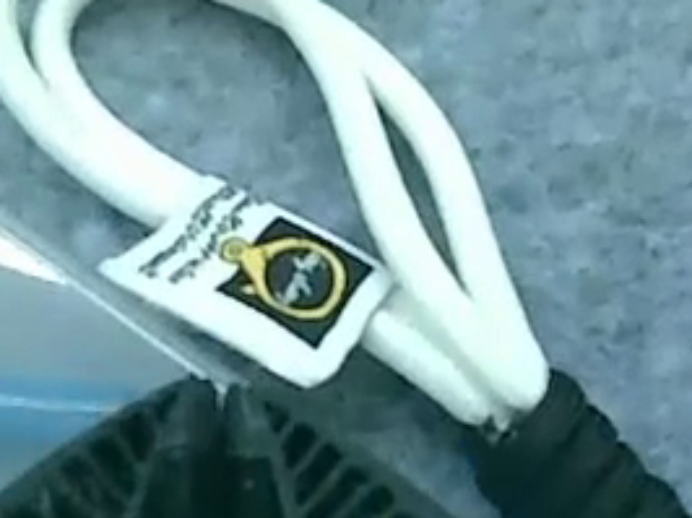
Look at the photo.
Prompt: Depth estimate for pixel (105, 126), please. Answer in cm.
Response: About 15.3cm

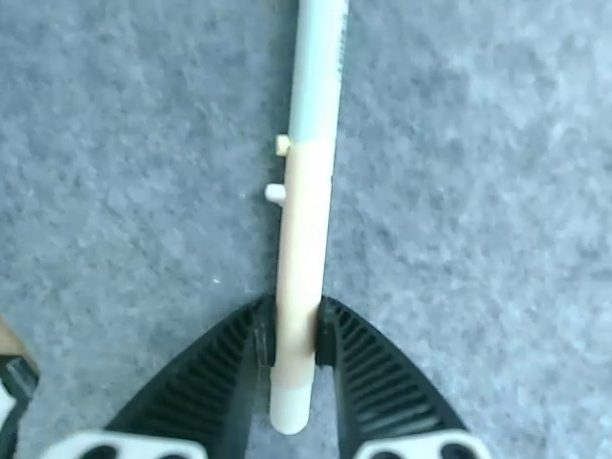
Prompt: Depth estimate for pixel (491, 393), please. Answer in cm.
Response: About 12.5cm

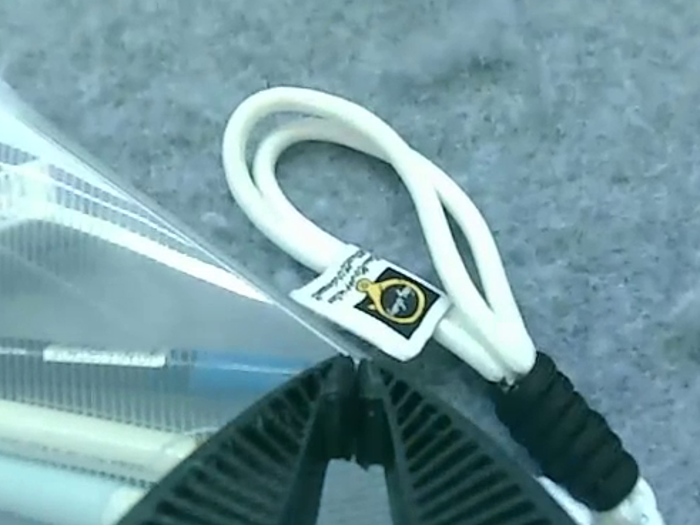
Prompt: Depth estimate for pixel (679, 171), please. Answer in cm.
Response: About 14.9cm

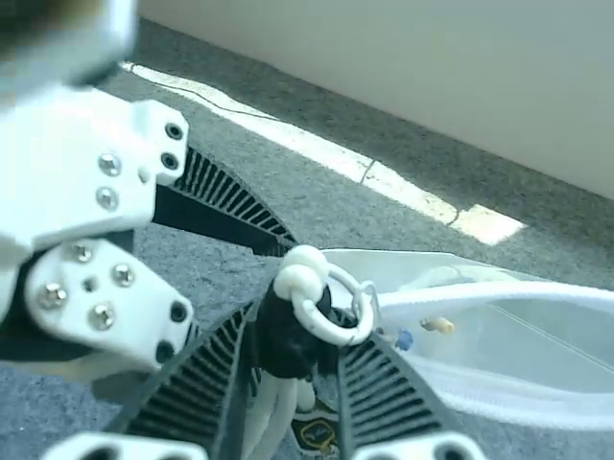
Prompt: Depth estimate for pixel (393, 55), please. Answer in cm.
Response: About 48.1cm

